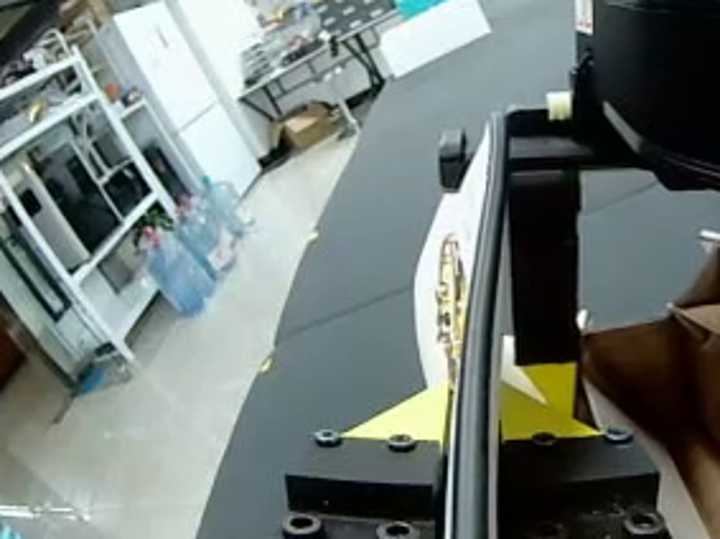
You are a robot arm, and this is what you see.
3D dist the spot at (x=652, y=77) to the spot at (x=199, y=301): 3.47 meters.
the spot at (x=334, y=491) / the spot at (x=159, y=463) distance: 2.41 meters.
camera-to-spot at (x=334, y=491) distance: 0.08 meters.
the spot at (x=232, y=499) vs the spot at (x=199, y=108) farther: The spot at (x=199, y=108).
spatial distance the spot at (x=220, y=308) to the spot at (x=199, y=108): 2.60 meters.
lens-to-spot at (x=220, y=308) distance: 3.22 meters.
